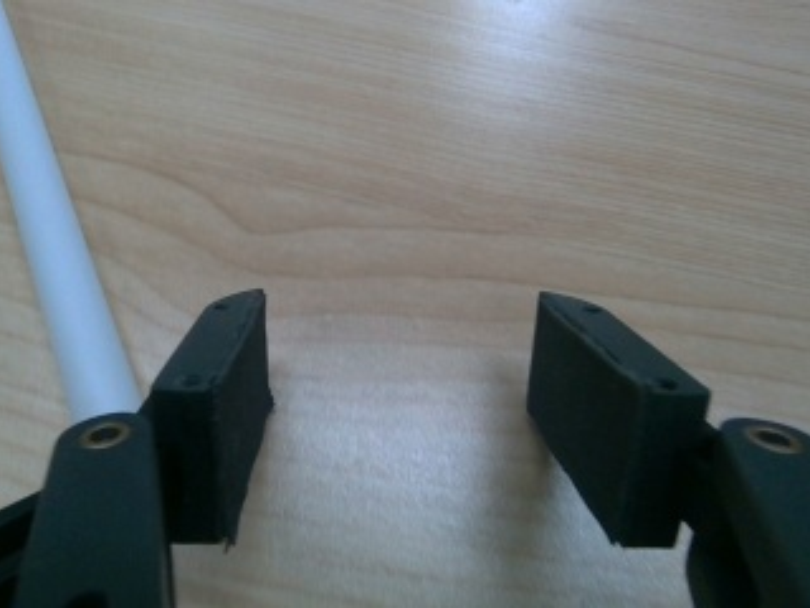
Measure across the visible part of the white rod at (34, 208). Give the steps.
Real size ≈ 1.2 cm
Edge pixels: (16, 214), (69, 198)
Size in the image = √((69 − 16)² + (214 − 198)²) = 55 px
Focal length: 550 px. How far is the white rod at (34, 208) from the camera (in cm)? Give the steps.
Distance from the camera = focal length × real size / size in the image = 550 × 1.2 / 55 = 12.0 cm
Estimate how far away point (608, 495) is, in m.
0.073
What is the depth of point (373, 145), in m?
0.146
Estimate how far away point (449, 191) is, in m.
0.139
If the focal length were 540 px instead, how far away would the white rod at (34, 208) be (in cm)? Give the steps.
Distance from the camera = focal length × real size / size in the image = 540 × 1.2 / 55 = 11.8 cm
